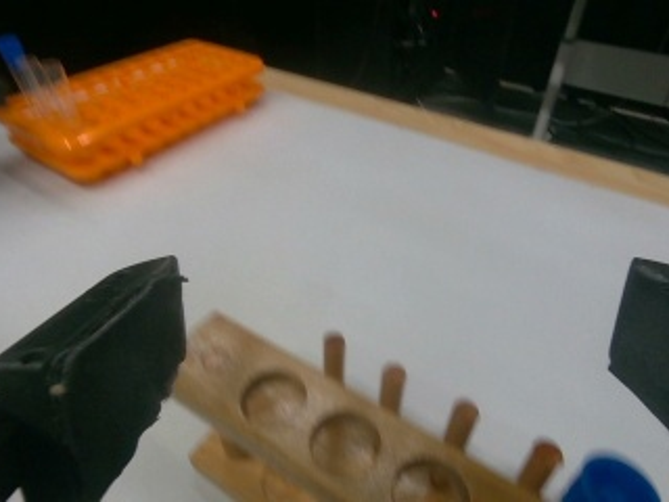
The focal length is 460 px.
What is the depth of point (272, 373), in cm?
16.6
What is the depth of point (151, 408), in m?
0.076
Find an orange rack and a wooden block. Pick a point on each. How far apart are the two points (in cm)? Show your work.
Orange rack: pixel (147, 99), depth ≈ 42.8 cm
Wooden block: pixel (333, 444), depth ≈ 14.7 cm
Gap across the image ≈ 27.8 cm
Depth gap = 42.8 - 14.7 = 28.1 cm
Total distance = √(gap across the image² + depth gap²) = √(27.8² + 28.1²) = 39.5 cm
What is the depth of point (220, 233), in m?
0.355
